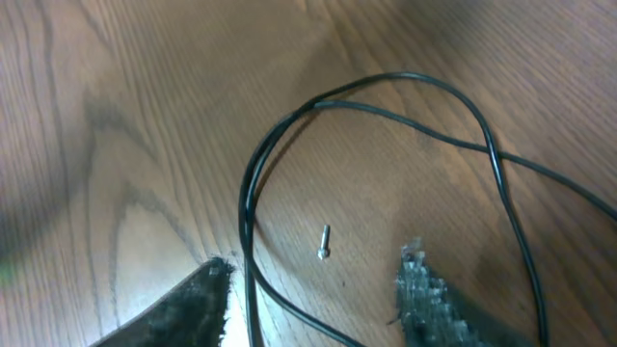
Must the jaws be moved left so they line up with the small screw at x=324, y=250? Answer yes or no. No
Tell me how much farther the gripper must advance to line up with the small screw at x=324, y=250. 10.0 centimeters
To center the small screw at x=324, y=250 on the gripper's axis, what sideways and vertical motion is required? Right 1.2 centimeters / down 6.6 centimeters
